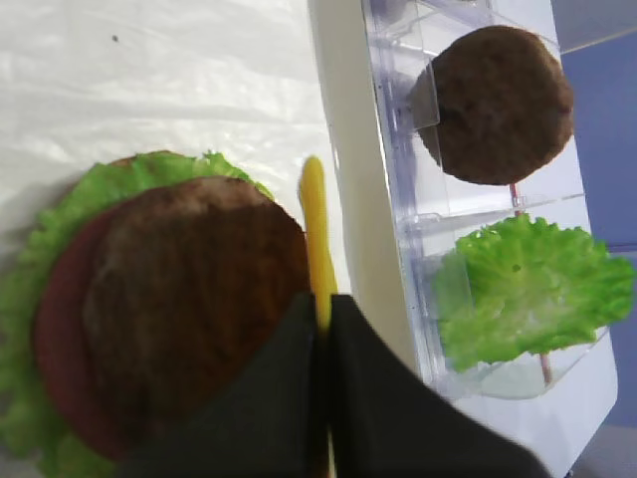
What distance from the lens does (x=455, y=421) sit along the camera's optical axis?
6.5cm

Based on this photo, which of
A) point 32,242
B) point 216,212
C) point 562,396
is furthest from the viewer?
point 562,396

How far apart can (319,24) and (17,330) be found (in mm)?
200

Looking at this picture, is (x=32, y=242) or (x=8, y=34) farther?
(x=8, y=34)

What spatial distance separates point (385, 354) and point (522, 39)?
0.230m

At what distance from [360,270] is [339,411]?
16.8 cm

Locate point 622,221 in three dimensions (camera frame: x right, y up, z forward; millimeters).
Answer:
(554, -10, 900)

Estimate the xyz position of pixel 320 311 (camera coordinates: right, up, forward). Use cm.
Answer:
(0.0, -2.1, 10.7)

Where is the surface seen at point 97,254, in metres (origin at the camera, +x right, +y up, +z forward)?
(-0.059, -0.010, 0.131)

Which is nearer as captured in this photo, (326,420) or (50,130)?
(326,420)

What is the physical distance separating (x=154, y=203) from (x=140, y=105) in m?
0.058

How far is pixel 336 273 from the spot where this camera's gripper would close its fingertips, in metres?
0.124

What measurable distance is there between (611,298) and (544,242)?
5.4cm

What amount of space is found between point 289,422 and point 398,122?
0.251 metres

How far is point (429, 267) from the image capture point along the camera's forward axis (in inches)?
11.77

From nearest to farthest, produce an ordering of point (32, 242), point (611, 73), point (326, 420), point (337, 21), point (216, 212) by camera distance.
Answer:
point (326, 420) < point (32, 242) < point (216, 212) < point (337, 21) < point (611, 73)

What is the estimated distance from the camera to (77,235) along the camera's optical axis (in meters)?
0.135

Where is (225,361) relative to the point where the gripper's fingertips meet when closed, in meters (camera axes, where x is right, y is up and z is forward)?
(-0.029, -0.015, 0.024)

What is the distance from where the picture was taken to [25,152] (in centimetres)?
15.2

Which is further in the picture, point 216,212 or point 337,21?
point 337,21

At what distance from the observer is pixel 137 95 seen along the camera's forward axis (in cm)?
18.1

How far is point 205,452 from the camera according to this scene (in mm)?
57

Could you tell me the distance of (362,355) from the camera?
0.087 meters

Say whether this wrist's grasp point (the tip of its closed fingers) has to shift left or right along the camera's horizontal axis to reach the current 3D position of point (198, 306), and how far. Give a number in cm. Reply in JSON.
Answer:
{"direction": "left", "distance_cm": 3.6}

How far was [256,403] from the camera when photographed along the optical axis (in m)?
0.071

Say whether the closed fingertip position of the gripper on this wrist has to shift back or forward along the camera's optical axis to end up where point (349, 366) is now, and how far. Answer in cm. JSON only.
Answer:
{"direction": "back", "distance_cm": 3.9}

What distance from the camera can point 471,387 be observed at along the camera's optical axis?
0.312 meters
